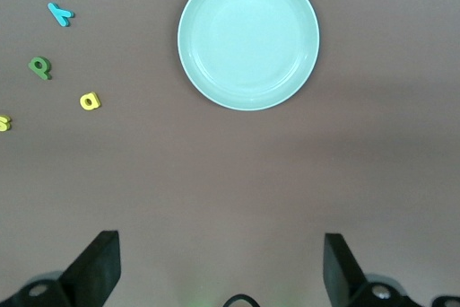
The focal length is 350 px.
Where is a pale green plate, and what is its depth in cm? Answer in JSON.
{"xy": [248, 39], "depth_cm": 50.5}
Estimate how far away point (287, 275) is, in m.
0.646
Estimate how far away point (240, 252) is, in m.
0.628
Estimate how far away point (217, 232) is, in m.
0.614
